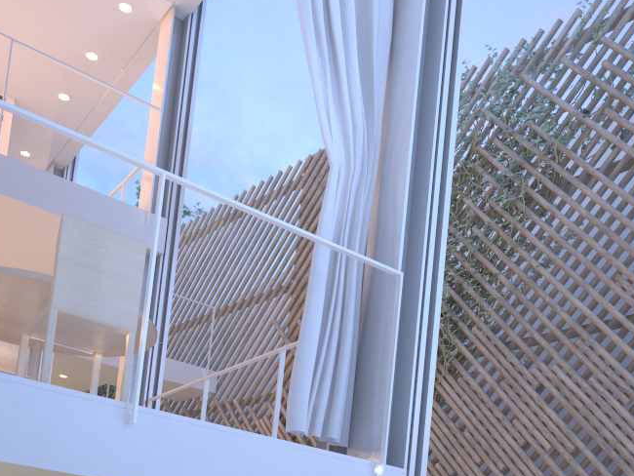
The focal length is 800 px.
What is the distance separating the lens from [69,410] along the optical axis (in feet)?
5.19

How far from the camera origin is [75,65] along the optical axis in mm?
4908

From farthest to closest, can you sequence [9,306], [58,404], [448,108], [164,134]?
[164,134] → [448,108] → [9,306] → [58,404]

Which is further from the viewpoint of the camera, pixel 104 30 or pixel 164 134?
pixel 104 30

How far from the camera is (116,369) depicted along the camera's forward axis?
580cm

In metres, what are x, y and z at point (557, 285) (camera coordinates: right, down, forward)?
(1.16, 0.21, 4.03)

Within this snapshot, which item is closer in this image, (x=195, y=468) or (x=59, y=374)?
(x=195, y=468)

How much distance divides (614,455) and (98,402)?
257 cm

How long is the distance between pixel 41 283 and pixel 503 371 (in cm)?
264

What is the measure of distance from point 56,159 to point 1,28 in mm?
1199

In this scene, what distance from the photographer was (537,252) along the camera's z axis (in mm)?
4286

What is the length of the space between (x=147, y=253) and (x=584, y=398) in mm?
2116

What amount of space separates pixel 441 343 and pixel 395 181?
2.29 m

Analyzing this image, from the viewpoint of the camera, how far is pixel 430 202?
92.3 inches

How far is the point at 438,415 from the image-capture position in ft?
14.4

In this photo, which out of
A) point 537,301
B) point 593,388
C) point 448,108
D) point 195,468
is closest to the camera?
point 195,468

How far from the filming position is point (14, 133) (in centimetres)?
558

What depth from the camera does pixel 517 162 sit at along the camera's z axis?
180 inches

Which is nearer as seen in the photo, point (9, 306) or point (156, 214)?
point (156, 214)

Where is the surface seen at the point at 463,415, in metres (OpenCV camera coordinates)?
(0.76, 0.87, 4.15)

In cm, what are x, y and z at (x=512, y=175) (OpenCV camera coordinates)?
(100, -30, 448)

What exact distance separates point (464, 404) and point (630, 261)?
1034mm

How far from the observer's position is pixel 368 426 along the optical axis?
6.79ft
